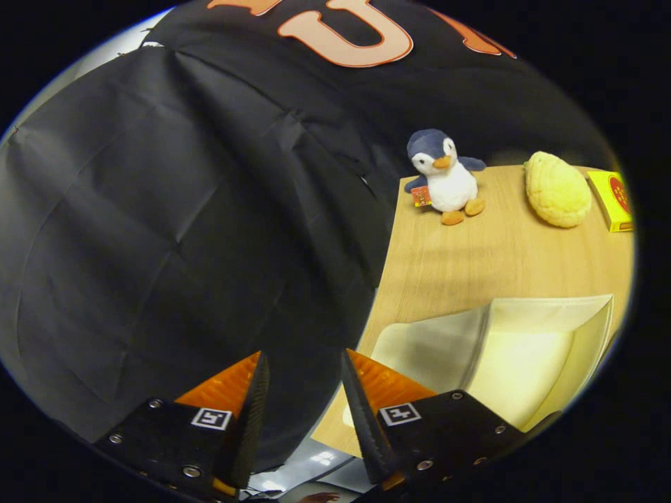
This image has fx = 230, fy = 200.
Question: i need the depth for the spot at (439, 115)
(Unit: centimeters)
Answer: 49

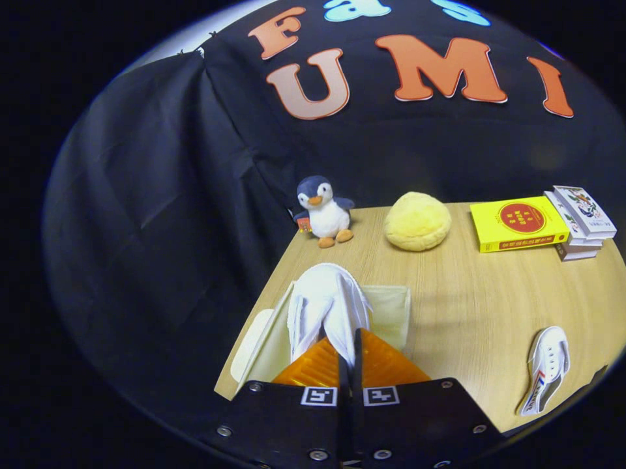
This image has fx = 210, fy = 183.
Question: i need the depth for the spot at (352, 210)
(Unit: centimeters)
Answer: 76

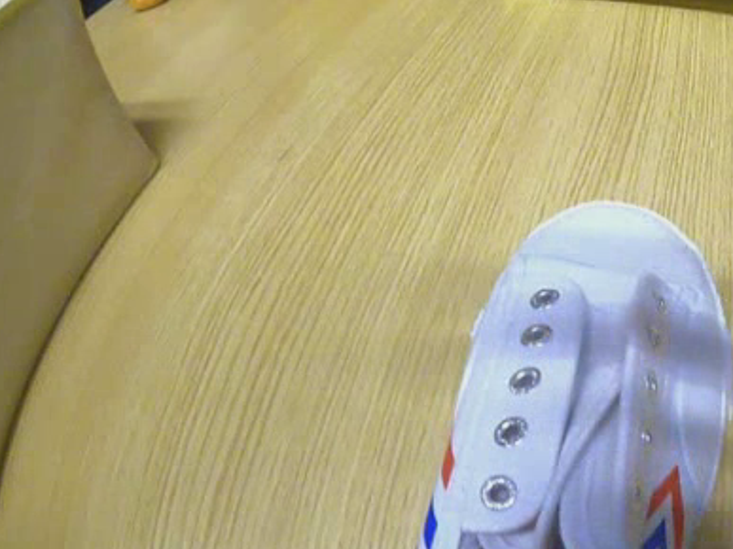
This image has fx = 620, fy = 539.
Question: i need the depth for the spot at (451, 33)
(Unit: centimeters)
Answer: 39

